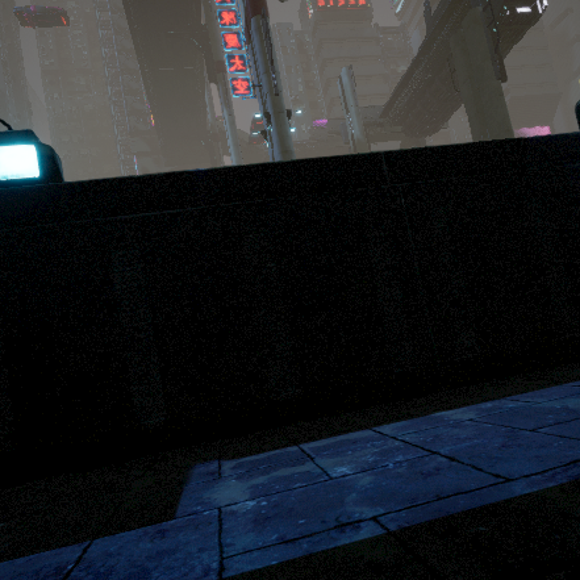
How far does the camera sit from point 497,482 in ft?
3.87

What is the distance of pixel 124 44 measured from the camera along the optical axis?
201 ft

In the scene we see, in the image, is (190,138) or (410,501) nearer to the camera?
(410,501)

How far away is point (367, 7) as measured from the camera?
65.6 m

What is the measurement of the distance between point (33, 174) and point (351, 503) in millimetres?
3036

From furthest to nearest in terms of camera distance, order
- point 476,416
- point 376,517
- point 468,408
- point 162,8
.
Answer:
point 162,8 → point 468,408 → point 476,416 → point 376,517

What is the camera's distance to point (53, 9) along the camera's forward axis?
4137 centimetres

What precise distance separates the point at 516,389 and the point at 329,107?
68.2m

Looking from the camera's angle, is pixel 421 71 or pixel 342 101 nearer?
pixel 421 71

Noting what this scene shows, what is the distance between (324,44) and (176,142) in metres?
28.1

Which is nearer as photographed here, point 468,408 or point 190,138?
point 468,408

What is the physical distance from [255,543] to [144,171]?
62.3 m

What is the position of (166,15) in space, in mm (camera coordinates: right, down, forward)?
(-9798, -21537, 35471)

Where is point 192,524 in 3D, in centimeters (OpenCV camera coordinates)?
(-31, 76, 130)

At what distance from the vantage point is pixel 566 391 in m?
2.32

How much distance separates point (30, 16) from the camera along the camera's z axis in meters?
41.5

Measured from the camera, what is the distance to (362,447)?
1888 millimetres

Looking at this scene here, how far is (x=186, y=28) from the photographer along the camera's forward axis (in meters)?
36.7

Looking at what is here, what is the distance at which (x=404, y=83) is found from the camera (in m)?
30.6

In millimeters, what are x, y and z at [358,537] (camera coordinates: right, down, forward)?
(169, 615, 989)

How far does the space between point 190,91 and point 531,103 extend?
5326cm

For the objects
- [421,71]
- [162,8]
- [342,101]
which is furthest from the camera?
[342,101]

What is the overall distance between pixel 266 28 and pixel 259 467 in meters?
19.9
